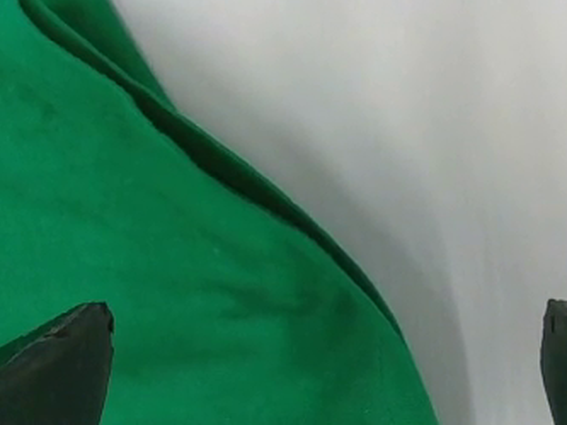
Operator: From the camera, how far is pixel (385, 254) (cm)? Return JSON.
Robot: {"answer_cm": 22.0}
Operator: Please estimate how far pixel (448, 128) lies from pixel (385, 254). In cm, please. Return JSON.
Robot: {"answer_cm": 4.3}
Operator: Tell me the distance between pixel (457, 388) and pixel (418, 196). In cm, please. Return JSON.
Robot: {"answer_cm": 5.8}
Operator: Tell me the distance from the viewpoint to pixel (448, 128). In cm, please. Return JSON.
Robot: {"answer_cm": 22.2}
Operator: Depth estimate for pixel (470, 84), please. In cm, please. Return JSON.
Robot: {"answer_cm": 22.3}
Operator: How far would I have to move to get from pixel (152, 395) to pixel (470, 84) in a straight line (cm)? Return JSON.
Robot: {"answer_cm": 13.7}
